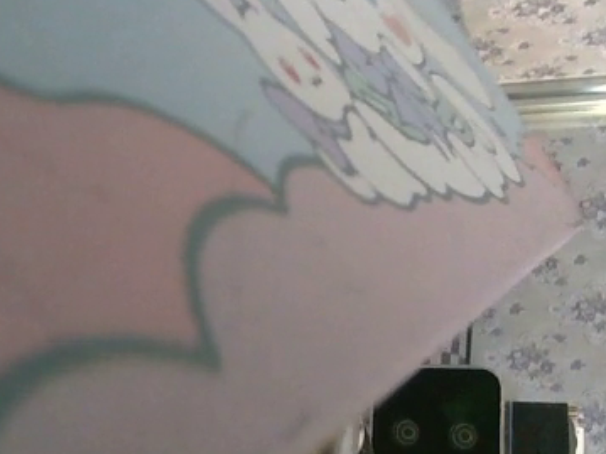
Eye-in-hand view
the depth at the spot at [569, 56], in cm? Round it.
Depth: 73 centimetres.
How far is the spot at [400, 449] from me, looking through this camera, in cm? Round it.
Around 20 centimetres.
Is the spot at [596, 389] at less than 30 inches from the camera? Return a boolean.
true
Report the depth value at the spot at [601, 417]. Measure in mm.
Roughly 649 millimetres.
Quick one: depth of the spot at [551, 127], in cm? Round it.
Somewhere near 78 centimetres.
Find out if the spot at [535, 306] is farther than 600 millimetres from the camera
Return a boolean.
true
